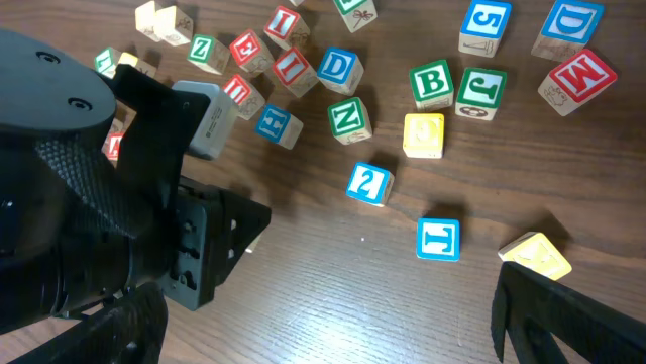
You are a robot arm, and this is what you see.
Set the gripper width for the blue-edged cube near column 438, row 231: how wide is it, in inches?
Around 1.2 in, I'd say.
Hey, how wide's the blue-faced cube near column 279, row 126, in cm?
I'd estimate 4.1 cm.
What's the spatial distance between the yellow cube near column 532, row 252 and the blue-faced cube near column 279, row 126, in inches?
About 8.9 in, straight-line.
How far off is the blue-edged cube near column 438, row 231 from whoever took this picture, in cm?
It's about 24.6 cm away.
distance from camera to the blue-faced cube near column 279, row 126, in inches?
About 12.1 in from the camera.
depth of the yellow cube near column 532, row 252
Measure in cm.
About 22.4 cm from the camera.
